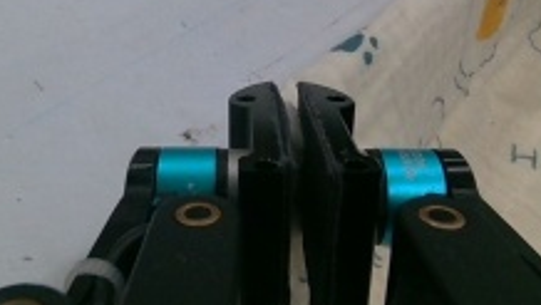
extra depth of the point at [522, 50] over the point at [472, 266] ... 19 centimeters
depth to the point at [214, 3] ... 24 centimeters
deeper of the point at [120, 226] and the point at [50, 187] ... the point at [50, 187]
